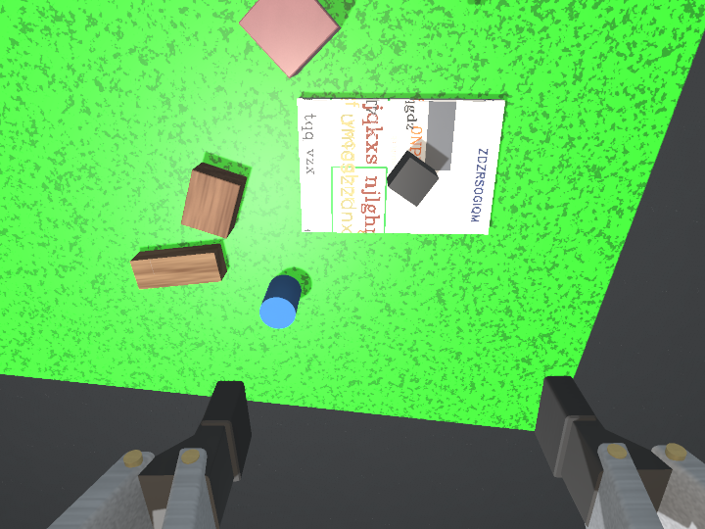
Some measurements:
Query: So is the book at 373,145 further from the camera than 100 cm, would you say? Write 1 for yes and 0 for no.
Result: 0
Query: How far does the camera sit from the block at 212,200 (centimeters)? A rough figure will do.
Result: 43 cm
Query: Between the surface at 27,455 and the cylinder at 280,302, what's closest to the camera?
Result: The cylinder at 280,302
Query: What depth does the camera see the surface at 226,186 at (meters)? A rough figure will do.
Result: 0.43 m
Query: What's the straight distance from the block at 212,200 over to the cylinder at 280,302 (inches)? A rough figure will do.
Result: 4 in
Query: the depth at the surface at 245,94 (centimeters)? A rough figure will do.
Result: 42 cm
